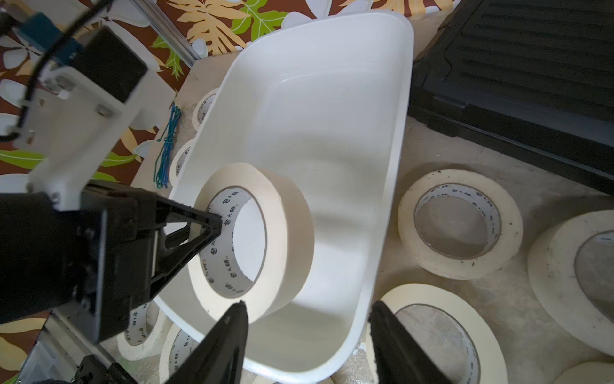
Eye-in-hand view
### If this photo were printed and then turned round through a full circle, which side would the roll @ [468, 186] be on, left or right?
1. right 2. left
1. right

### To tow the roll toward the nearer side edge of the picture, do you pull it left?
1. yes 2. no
2. no

